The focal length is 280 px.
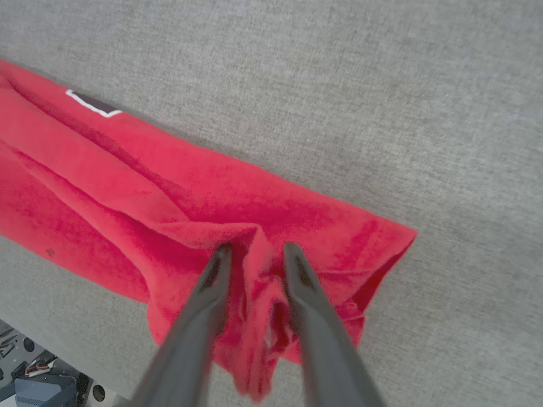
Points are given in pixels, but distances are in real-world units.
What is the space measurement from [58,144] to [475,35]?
18.7cm

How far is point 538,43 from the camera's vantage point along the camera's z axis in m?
0.113

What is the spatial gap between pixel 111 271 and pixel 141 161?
5.8cm

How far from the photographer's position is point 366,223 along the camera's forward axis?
0.374 ft

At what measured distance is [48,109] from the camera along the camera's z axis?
13.6 cm

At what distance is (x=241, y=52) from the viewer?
5.10 inches

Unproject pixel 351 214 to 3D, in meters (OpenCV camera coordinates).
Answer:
(0.031, 0.004, 0.114)

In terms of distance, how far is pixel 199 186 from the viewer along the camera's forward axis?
12.3 centimetres

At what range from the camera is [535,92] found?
0.114 metres

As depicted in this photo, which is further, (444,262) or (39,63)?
(39,63)

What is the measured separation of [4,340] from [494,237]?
0.714m

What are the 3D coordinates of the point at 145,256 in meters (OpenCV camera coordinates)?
(-0.055, 0.023, 0.119)

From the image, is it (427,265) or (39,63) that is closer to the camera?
(427,265)

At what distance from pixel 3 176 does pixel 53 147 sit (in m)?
0.054

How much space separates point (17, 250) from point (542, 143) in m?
0.285

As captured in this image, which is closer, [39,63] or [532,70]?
[532,70]

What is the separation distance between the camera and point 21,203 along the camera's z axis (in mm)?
143

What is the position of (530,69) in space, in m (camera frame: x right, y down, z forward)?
(0.102, -0.053, 0.114)

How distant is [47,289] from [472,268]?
234 millimetres

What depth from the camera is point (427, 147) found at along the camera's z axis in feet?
0.393

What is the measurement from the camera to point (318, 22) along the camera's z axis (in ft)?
0.408
